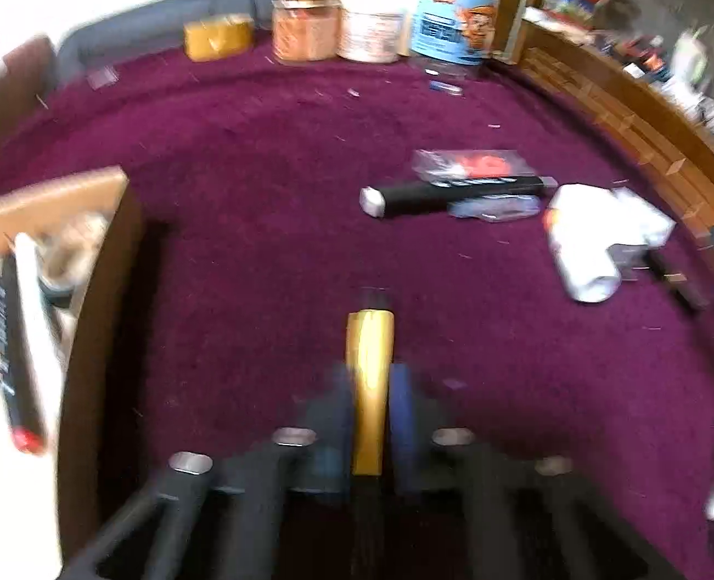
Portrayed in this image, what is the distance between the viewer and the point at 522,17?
917 mm

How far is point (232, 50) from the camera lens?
37.9 centimetres

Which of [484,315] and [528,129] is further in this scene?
[528,129]

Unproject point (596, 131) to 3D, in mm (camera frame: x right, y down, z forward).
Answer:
(280, -187, 291)

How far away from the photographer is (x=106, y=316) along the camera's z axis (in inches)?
4.89

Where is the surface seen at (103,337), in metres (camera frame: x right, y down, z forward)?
(-0.115, 0.021, 0.119)

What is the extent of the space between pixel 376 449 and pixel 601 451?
113mm

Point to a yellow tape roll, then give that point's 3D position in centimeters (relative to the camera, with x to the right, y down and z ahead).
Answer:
(217, 37), at (-20.6, -36.3, 35.5)

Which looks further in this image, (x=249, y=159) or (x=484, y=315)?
(x=249, y=159)

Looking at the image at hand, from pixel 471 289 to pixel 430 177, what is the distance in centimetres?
8.1

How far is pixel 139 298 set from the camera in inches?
5.62

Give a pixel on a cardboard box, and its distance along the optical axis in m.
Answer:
(93, 223), 0.147 m

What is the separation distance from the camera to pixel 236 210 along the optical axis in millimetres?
183

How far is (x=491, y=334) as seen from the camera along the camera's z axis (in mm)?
150

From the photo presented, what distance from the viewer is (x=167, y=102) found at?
0.900 feet

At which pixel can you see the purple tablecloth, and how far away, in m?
(268, 180), 0.201 m

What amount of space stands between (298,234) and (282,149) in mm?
89

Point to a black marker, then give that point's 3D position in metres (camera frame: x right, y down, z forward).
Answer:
(456, 190), at (0.059, -0.060, 0.190)

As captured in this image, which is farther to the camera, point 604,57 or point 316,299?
point 604,57

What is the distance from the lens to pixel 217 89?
0.961ft

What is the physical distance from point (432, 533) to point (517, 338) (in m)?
0.10

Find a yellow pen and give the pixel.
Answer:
(369, 355)

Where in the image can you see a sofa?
(159, 21)
